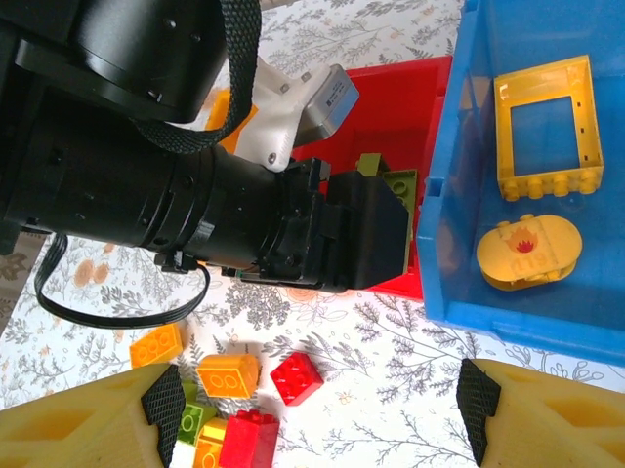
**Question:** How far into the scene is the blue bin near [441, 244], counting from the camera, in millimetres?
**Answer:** approx. 217 mm

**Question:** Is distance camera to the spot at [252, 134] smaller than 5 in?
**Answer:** no

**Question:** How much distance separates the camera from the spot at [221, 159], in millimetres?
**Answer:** approx. 169 mm

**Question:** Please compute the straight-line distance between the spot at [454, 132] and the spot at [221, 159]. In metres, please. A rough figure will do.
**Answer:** approx. 0.14 m

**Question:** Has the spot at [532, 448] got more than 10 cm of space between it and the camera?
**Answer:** no

